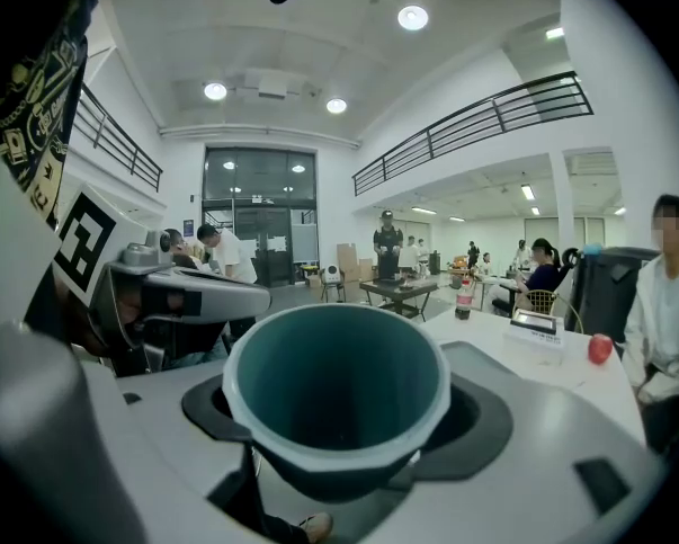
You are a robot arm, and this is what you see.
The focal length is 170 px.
Is the spot at (386, 143) nearer to the point the photo was taken from than the spot at (365, 153)? (yes/no)

yes

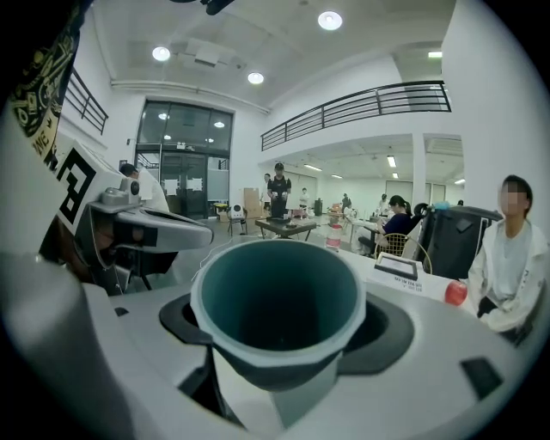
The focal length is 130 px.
Is the spot at (350, 106) nearer to the point the photo was taken from than the spot at (306, 162)? (yes/no)

yes

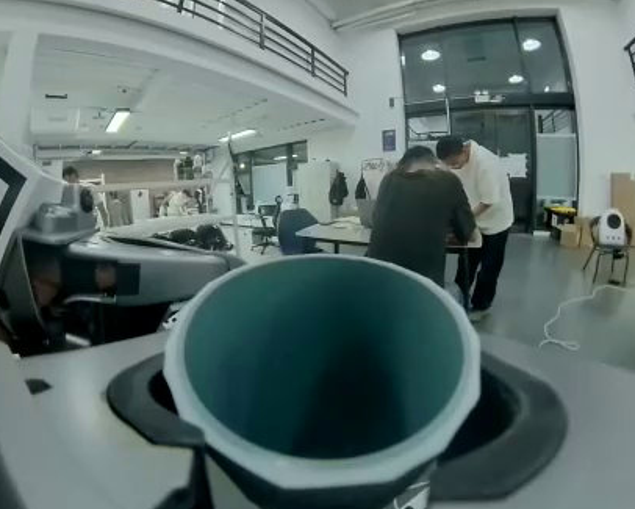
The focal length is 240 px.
Is the spot at (274, 83) nearer to the point the photo was taken from than the spot at (419, 63)? (yes/no)

yes

